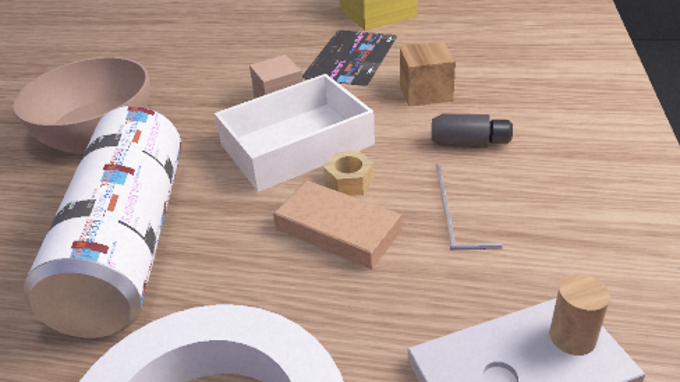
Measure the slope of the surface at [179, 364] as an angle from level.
90°
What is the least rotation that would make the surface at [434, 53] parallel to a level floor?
0°
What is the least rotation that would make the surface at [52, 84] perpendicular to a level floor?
12°
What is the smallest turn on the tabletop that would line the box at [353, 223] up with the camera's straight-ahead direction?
55°
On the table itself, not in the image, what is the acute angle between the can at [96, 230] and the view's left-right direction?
87°
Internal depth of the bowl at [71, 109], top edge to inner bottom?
0.030 metres
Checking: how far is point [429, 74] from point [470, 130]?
0.061 metres
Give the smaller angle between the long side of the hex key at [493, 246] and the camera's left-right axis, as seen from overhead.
89°
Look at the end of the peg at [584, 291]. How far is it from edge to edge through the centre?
0.019 metres
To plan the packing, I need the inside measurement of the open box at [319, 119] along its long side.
0.080 metres
